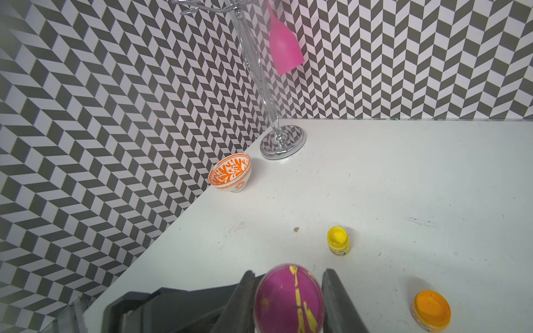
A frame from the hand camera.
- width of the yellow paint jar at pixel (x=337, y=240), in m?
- 0.031 meters
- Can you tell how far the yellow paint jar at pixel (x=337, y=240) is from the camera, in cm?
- 28.8 centimeters
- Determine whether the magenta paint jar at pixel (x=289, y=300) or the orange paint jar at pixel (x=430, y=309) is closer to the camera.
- the magenta paint jar
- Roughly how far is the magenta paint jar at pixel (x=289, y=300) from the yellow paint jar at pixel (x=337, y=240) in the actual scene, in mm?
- 234 millimeters
